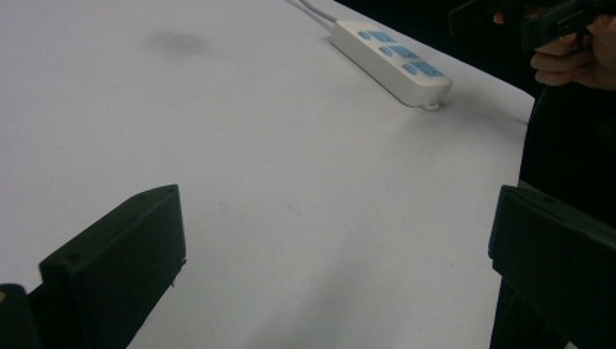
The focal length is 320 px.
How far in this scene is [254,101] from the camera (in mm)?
277

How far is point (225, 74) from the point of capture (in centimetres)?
29.5

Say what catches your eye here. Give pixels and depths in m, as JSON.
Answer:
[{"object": "power strip", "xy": [392, 61], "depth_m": 0.361}]

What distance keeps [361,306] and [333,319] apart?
1.8 centimetres

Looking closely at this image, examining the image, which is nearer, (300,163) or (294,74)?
(300,163)

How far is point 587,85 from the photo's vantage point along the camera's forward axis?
13.49 inches

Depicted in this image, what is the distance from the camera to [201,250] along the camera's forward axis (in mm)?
164

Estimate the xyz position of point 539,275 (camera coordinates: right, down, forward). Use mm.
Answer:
(48, 21, 65)

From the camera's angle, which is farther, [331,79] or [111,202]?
[331,79]

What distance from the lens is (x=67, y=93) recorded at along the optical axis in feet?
0.720

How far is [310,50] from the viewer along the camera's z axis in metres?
0.390

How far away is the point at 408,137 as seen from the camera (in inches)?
12.04

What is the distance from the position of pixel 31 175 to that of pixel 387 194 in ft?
0.720

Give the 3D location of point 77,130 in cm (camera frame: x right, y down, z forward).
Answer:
(-14.6, -2.8, 19.9)

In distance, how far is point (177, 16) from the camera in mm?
356

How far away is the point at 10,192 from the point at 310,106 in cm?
21.7

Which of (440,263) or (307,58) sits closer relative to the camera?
(440,263)

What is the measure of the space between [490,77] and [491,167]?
0.285 meters
